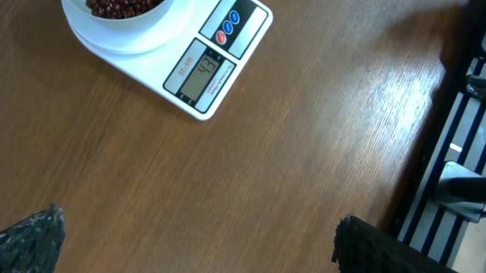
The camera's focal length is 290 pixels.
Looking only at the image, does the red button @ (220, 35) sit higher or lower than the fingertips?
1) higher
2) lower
1) higher
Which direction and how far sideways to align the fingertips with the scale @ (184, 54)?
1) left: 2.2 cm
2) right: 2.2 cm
1) left: 2.2 cm
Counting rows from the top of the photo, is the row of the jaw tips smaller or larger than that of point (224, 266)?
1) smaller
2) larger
1) smaller
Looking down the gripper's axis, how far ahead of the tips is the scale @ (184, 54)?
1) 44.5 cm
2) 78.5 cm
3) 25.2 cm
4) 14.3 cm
3) 25.2 cm
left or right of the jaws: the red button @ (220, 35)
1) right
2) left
1) right
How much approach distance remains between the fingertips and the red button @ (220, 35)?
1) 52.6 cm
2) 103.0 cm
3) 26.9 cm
3) 26.9 cm
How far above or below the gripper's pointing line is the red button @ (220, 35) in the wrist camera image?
Up: 1.9 cm
